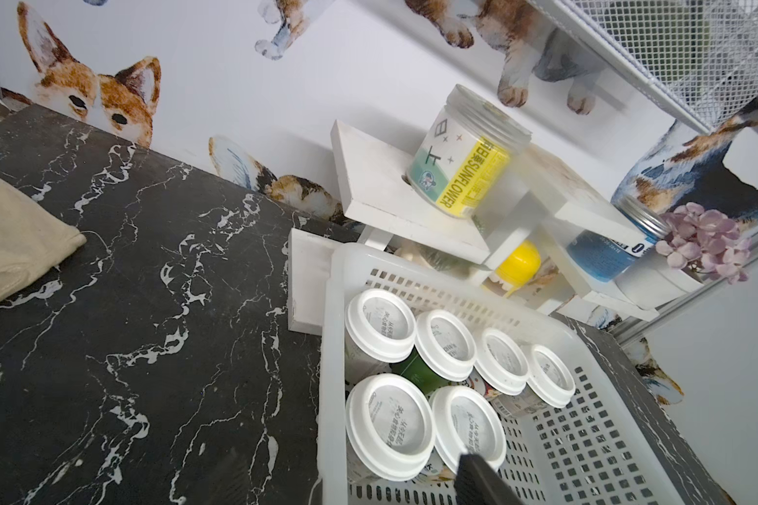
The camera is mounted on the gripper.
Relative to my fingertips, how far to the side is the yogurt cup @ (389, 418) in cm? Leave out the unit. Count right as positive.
+2.5

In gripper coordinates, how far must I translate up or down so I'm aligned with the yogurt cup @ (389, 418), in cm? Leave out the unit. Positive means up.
-10.5

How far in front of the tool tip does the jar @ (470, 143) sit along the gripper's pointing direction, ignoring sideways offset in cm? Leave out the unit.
24.3

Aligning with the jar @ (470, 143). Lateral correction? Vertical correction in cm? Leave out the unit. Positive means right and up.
(+10.0, +6.3)

